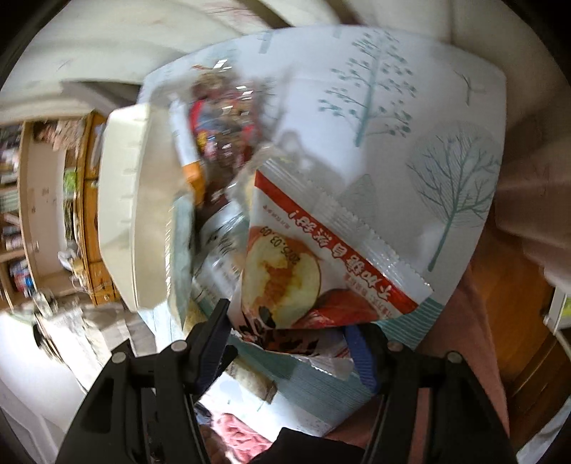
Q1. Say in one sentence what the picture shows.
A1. A dark gripper is at a clear packet with red edging, above a pale tree-patterned surface scattered with other packets.

Q2. At what distance from the camera does the white bin @ column 125, row 213 appear, in mm? A rough figure will do. Answer in a sentence.
A2. The white bin @ column 125, row 213 has a depth from the camera of 397mm.

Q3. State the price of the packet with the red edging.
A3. I can't tell from the photo.

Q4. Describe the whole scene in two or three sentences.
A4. A clear packet with red edging is at the tips of a dark gripper, over a pale surface printed with trees. Other packets and a white container lie behind it. The view is tilted, with wooden shelving holding many small items on the left and a brown floor on the right.

Q5. Which of the spot at pixel column 273, row 426 and the spot at pixel column 434, row 254 is the camera farther from? Answer in a sentence.
A5. Of the pair the spot at pixel column 273, row 426 and the spot at pixel column 434, row 254, the one farther out is the spot at pixel column 273, row 426.

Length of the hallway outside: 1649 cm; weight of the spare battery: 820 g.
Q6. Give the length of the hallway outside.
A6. 1649 cm

